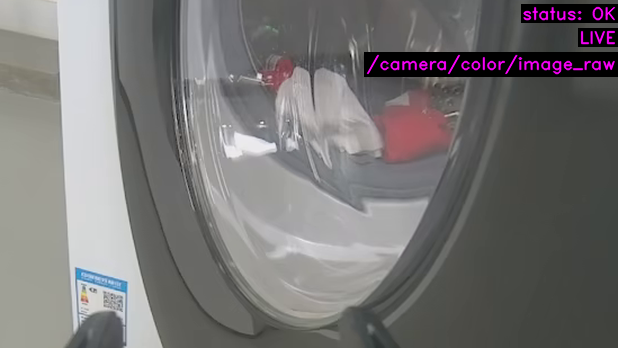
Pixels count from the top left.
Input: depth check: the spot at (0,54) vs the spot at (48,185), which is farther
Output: The spot at (0,54)
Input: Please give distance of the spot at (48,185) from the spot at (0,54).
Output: 49.0 centimeters
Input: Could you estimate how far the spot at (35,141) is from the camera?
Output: 116.1 centimeters
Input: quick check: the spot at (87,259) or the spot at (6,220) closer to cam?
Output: The spot at (87,259)
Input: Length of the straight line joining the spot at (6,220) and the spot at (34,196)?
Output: 8.9 centimeters
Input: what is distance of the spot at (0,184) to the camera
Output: 99.1 centimeters
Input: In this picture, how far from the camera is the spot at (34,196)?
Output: 97.3 centimeters
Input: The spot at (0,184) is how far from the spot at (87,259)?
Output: 50.7 centimeters
